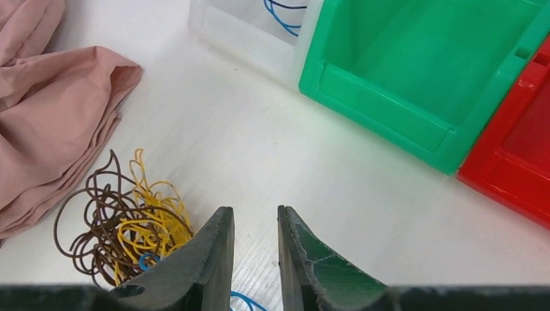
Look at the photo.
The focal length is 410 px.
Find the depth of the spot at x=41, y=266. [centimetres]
30.9 centimetres, roughly.
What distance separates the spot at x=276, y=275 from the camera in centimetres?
Around 27.0 centimetres.
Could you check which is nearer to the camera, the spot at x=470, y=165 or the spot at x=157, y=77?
The spot at x=470, y=165 is in front.
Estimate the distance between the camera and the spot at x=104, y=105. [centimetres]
That's 34.6 centimetres.
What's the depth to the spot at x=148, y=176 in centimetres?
32.5 centimetres or so.
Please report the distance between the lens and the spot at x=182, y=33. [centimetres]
Somewhere near 38.7 centimetres.
